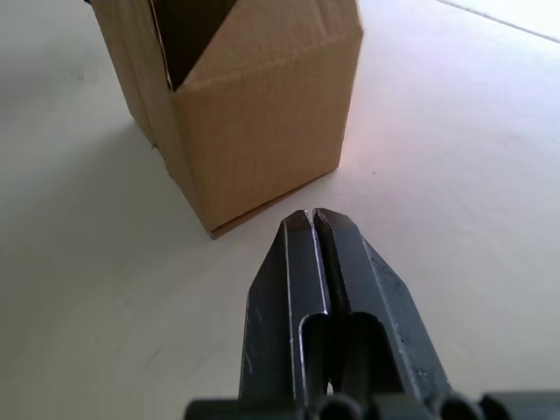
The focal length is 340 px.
(1) Say whether the spot at pixel x=318, y=279 sits closer to the lens than the box @ x=236, y=97 does.
Solution: yes
(2) Please give distance of the spot at pixel x=239, y=73 from the box @ x=236, y=97.
Solution: about 0.8 cm
(3) Does the camera see the spot at pixel x=271, y=62 from a shorter distance than the spot at pixel x=405, y=208?
Solution: yes
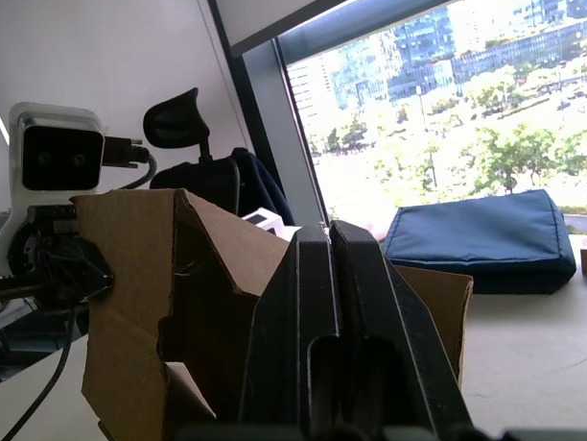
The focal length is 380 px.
(4) Say whether the spot at pixel x=66, y=274 sits closer to the lens than the box @ x=134, y=297 does.
Solution: no
(5) Please give distance of the box @ x=134, y=297 from the spot at pixel x=52, y=276.
Solution: about 8.3 cm
(6) Does the camera see the spot at pixel x=300, y=15 from a shorter distance than the spot at pixel x=166, y=279?
Solution: no
